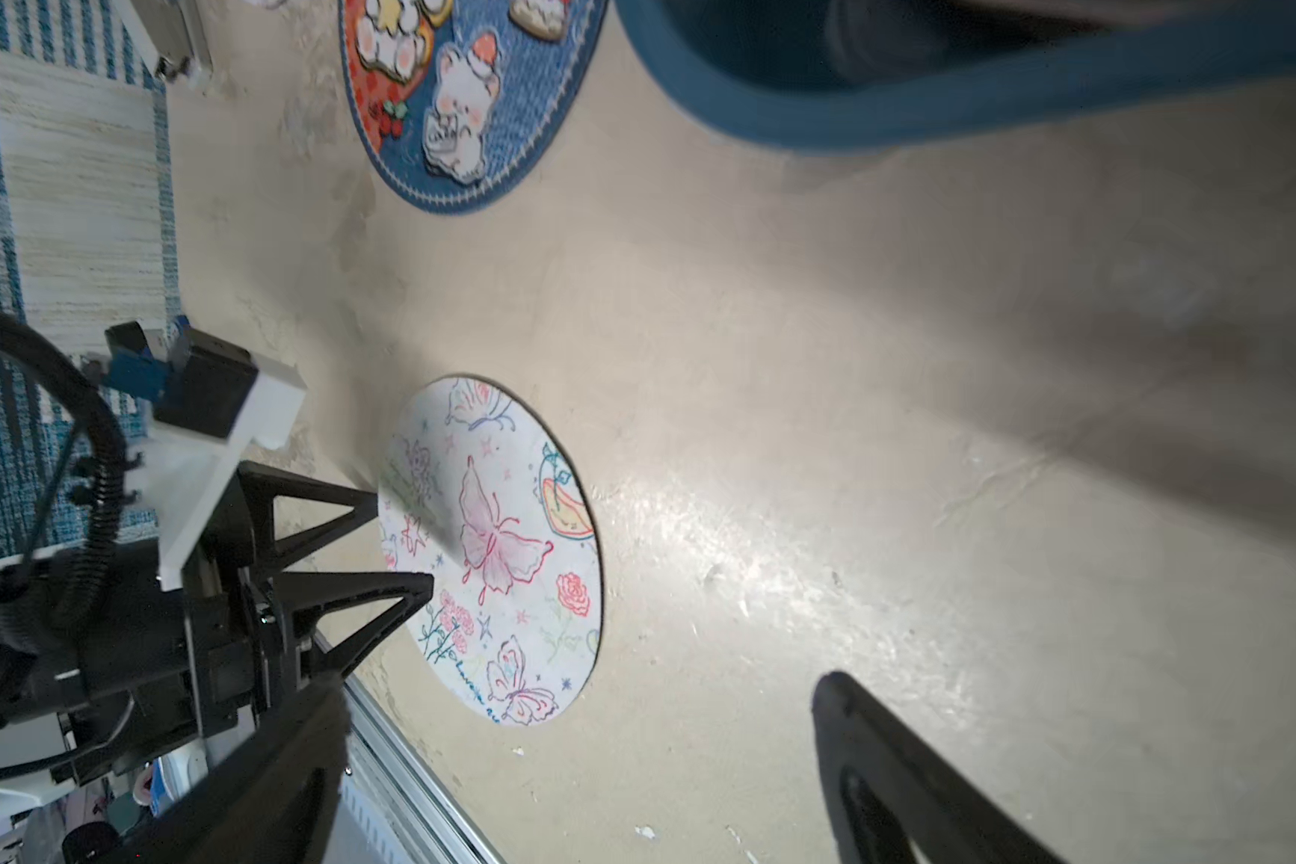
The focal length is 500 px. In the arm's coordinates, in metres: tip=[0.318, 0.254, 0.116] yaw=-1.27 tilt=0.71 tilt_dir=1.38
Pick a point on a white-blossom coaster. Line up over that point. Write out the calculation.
White-blossom coaster: at (487, 524)
Where the gripper would land: (762, 541)
Offset right in the image ~ -0.143 m
Offset up in the image ~ -0.026 m (measured parallel to the ground, though from here the point appears above the landing spot)
Image right, in the arm's axes = (cos(yaw), sin(yaw)) = (cos(-1.27), sin(-1.27)) = (0.296, -0.955)
Image up, in the arm's axes = (-sin(yaw), cos(yaw)) = (0.955, 0.296)
Move = offset right * image right + offset up * image up = -0.143 * (0.296, -0.955) + (-0.026) * (0.955, 0.296) = (-0.067, 0.129) m
Goal = tip + move = (0.318, 0.254) + (-0.067, 0.129) = (0.251, 0.383) m
Distance to move = sqrt((-0.067)**2 + 0.129**2) = 0.145 m
Lined up before moving (within 0.02 m)? 0.145 >= 0.02, so no
